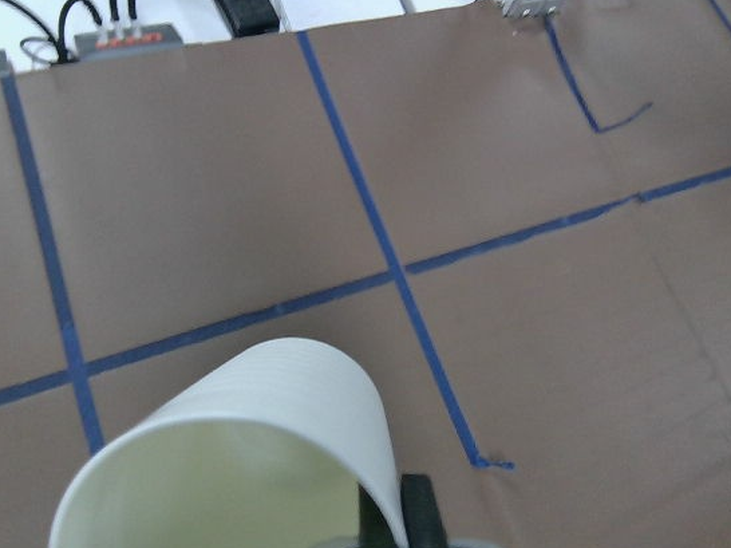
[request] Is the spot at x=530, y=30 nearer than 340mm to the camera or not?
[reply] no
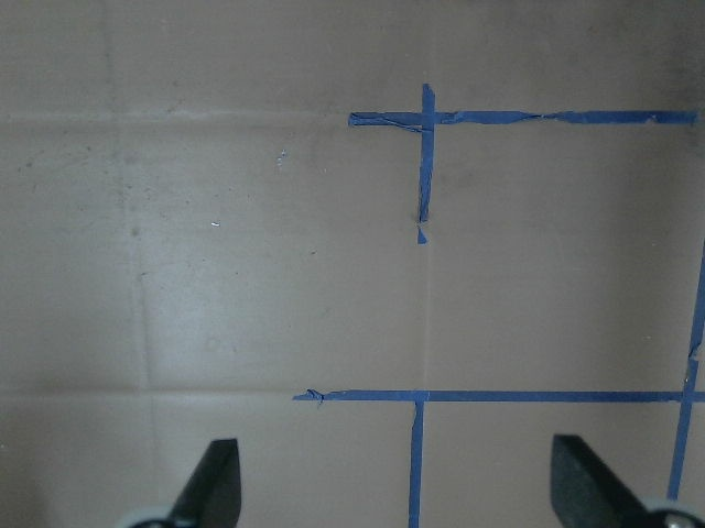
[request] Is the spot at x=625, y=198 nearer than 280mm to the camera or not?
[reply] no
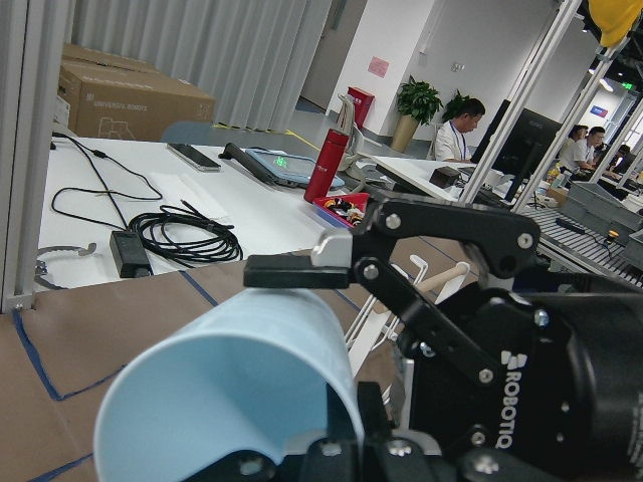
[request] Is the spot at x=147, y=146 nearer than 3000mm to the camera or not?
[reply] yes
